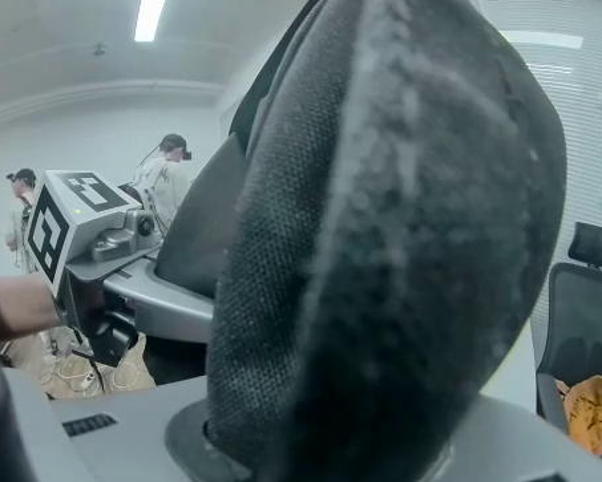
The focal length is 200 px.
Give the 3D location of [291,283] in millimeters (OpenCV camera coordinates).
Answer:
(-3, 15, 69)

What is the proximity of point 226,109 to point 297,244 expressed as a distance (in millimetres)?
3288

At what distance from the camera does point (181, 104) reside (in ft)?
7.995

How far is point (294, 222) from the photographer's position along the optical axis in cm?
7.1

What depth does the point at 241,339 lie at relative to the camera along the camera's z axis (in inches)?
2.65

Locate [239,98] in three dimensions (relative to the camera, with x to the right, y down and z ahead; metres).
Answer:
(-0.773, -1.809, 2.254)

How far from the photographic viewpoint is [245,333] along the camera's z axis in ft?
0.222

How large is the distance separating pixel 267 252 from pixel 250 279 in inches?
0.45

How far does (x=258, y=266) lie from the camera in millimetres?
70

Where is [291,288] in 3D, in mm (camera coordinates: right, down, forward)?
(-3, 17, 69)

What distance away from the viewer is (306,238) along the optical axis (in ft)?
0.233

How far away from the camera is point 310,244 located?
71 millimetres

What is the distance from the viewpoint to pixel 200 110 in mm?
2633

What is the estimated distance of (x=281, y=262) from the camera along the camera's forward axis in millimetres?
70
